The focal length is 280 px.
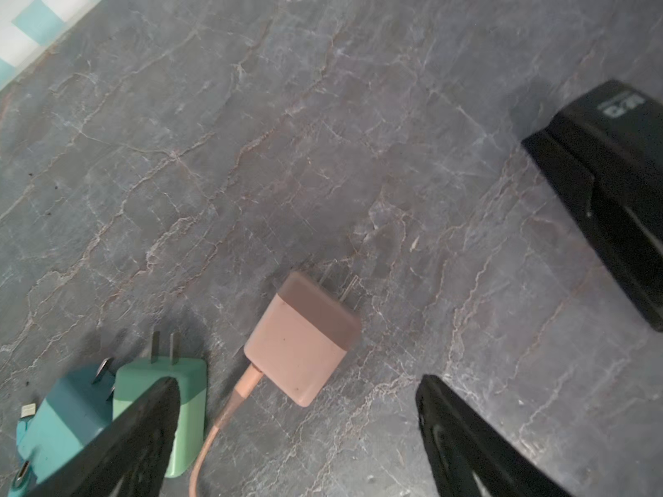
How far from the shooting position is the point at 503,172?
0.527ft

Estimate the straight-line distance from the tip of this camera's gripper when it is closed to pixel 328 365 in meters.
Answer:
0.033

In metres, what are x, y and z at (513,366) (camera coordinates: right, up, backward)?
(0.089, -0.054, -0.151)

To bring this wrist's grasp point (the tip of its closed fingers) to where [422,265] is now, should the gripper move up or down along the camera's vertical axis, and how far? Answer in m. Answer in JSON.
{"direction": "up", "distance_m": 0.040}

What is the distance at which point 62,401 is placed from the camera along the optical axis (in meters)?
0.134

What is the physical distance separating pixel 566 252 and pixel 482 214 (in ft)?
0.136

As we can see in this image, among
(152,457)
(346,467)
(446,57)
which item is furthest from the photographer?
(446,57)

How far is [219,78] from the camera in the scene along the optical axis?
0.179 metres

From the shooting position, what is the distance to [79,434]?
131 mm

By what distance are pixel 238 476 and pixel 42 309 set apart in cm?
16.7

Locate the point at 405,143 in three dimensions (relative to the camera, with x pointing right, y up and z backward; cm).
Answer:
(4.1, 5.7, -16.6)

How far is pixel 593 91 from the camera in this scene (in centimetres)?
13.0

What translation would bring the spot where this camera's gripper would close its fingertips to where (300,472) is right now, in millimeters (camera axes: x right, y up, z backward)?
(-7, -63, -54)

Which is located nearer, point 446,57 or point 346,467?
point 346,467

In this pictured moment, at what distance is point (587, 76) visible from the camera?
0.162 m

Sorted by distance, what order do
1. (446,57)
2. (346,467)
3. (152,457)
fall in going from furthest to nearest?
(446,57) → (346,467) → (152,457)

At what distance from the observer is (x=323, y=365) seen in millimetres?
128

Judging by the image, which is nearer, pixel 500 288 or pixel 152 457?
pixel 152 457

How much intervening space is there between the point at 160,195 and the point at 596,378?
0.839ft

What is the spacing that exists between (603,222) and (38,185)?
1.122 feet

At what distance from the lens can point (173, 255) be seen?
0.548 feet

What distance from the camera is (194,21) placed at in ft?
0.609

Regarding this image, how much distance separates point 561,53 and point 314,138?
14.1 cm

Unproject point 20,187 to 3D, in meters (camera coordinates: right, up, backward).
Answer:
(-0.233, 0.042, -0.181)

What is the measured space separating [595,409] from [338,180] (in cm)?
16.1

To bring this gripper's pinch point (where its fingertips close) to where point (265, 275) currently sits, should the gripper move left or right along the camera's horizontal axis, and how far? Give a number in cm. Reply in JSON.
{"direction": "left", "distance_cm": 2.9}
